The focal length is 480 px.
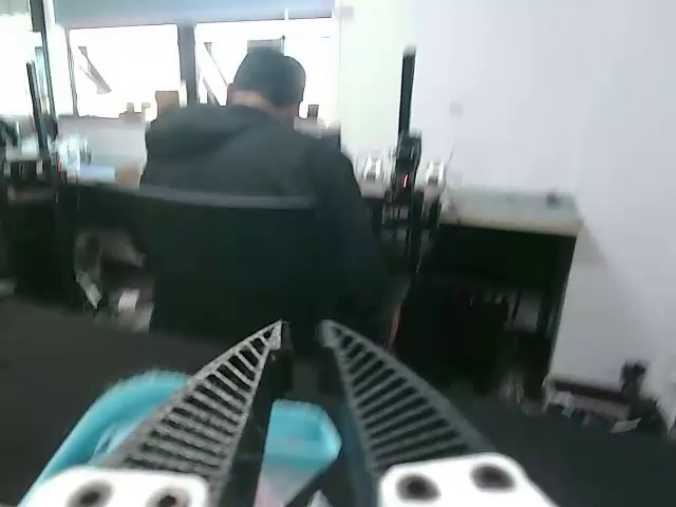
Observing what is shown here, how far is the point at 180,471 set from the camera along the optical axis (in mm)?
85

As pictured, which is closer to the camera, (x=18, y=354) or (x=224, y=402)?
(x=224, y=402)

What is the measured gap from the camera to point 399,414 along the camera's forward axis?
0.331ft

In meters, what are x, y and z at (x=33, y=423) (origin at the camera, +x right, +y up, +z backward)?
(-0.270, -0.157, -0.435)

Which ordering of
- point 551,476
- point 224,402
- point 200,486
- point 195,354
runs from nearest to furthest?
point 200,486, point 224,402, point 551,476, point 195,354

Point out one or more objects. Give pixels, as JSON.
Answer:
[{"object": "pouch", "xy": [290, 443]}]

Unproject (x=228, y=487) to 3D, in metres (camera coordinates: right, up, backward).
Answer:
(-0.018, -0.042, -0.085)

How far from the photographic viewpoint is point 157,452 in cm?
8.8

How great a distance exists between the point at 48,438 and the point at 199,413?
40.6 cm

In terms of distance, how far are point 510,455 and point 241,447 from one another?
37.6cm

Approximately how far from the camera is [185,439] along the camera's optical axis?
92 millimetres

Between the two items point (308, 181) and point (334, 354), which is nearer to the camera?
point (334, 354)

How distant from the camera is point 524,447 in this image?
1.351 feet

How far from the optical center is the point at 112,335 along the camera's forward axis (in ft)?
1.89

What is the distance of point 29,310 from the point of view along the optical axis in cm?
63.8

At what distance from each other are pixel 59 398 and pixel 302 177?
0.41 metres

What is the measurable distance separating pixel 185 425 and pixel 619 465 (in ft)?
1.39

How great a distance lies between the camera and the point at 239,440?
9.3 centimetres
